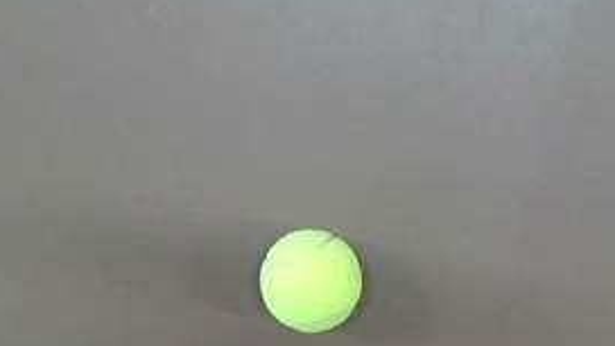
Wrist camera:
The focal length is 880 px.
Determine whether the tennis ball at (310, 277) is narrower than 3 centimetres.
no

